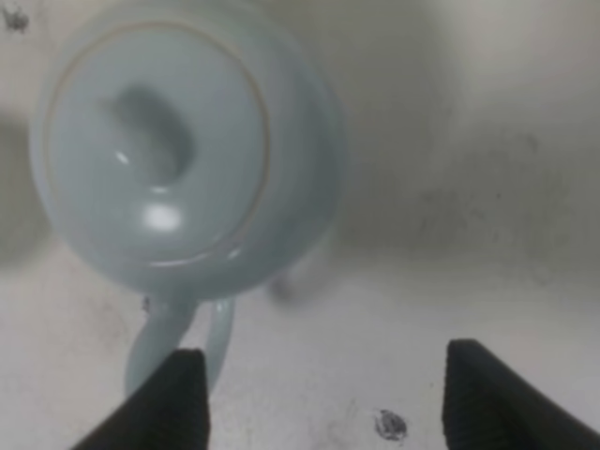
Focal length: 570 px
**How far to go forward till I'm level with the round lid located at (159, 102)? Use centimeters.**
1.8 centimeters.

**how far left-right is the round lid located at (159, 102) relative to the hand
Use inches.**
1.2 inches left.

